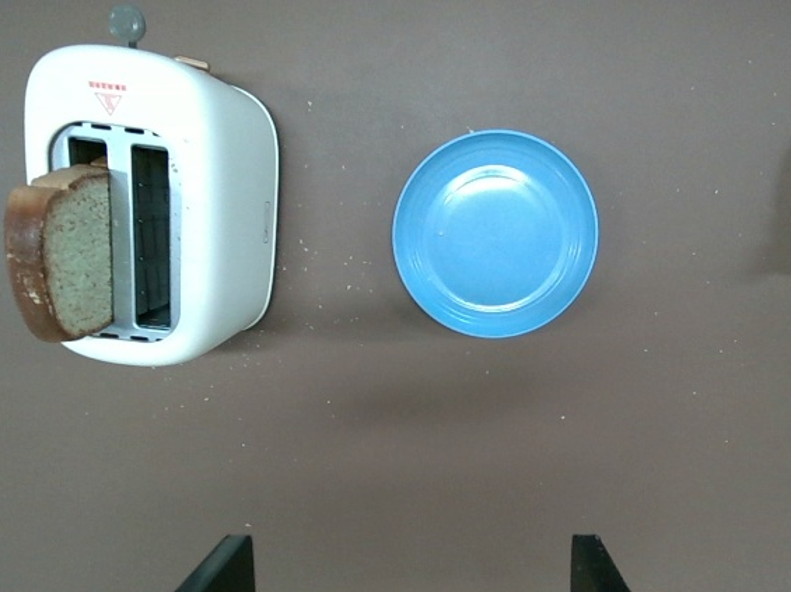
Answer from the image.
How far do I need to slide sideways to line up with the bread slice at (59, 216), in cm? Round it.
About 22 centimetres left, I think.

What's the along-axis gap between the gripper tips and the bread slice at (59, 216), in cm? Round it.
17 centimetres.

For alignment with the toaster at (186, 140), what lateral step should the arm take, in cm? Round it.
Something like 17 centimetres left.

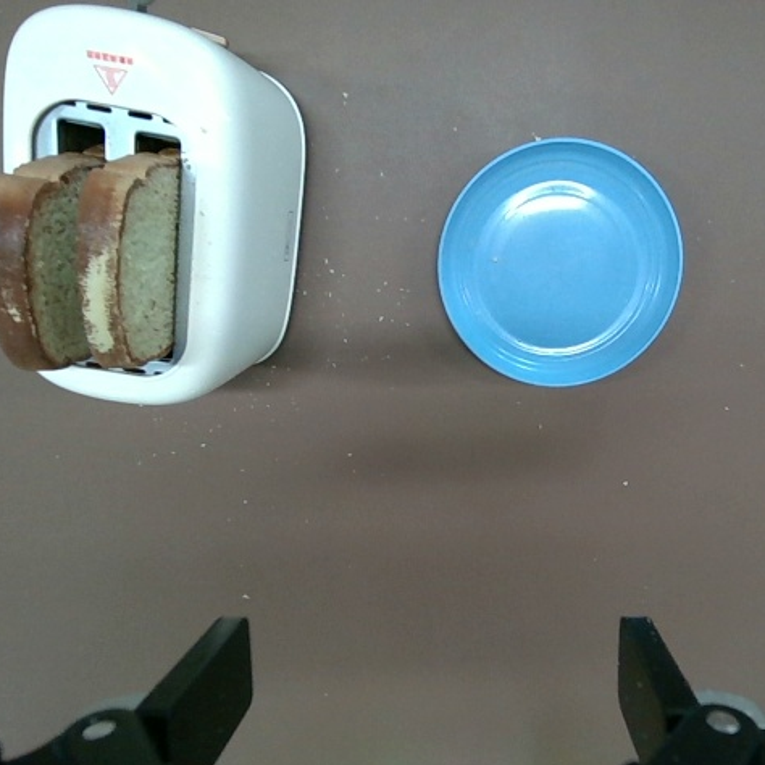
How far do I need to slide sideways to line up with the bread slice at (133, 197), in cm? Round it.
About 16 centimetres left, I think.

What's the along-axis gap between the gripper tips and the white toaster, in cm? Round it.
19 centimetres.

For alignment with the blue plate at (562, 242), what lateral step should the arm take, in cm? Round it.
Something like 8 centimetres right.

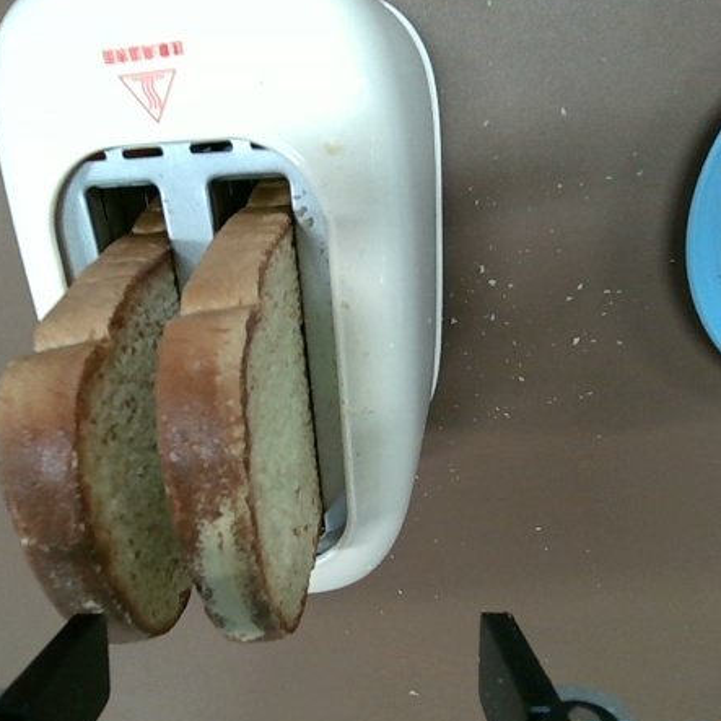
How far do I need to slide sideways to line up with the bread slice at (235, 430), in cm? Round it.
About 1 centimetre left, I think.

